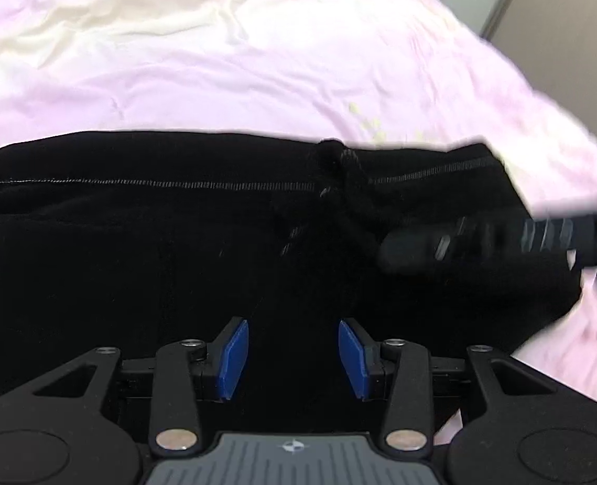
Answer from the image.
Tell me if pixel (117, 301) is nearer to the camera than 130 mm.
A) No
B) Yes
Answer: A)
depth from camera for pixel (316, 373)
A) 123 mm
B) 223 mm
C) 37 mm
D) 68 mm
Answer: B)
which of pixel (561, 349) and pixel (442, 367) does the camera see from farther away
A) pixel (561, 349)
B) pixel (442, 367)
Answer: A)
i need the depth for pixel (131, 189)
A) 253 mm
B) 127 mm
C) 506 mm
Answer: A)
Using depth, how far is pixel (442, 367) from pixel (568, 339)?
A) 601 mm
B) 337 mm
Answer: B)
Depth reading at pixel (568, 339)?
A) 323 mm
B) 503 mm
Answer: A)
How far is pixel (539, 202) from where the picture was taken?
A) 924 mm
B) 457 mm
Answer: B)
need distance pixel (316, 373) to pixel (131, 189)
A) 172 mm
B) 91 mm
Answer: A)
